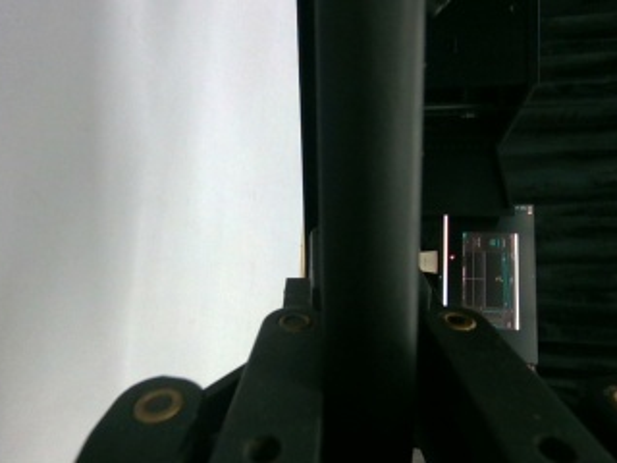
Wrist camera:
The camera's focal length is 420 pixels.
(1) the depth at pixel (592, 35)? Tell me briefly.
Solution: In this image, the depth of pixel (592, 35) is roughly 2.177 meters.
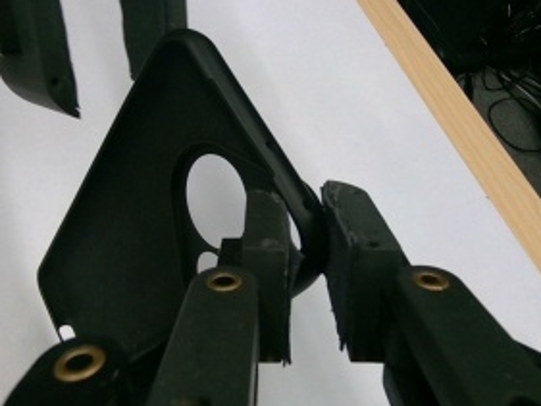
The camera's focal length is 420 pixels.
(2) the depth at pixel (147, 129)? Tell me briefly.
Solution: In this image, the depth of pixel (147, 129) is roughly 0.112 meters.
